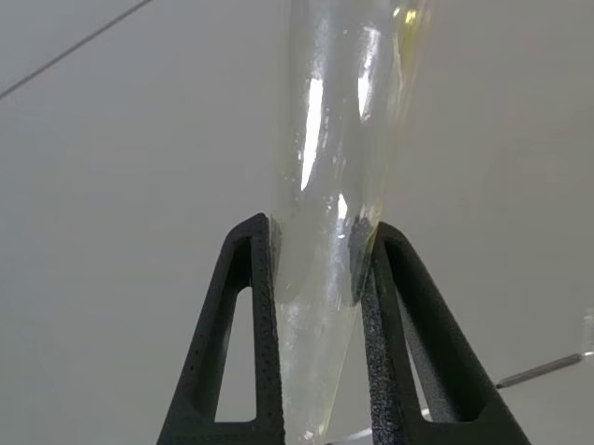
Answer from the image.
1. The spot at <488, 91> is how far from the camera in metres? A rough figure will do.
Maybe 0.41 m.
2. What depth would a depth sensor at the camera report for the spot at <538, 163> in metres? A rough figure will do.
I'd say 0.39 m.
3. Please report how much more distance separates the camera from the spot at <282, 69> than from the spot at <560, 413>. (in metres) A rough figure will do.
by 0.11 m
4. how far away is the spot at <538, 163> from the spot at <282, 69>
(in metres) A rough figure will do.
About 0.20 m.
5. does the spot at <483, 335> exceed 0.2 m in distance from the camera
Reply YES or NO.
YES
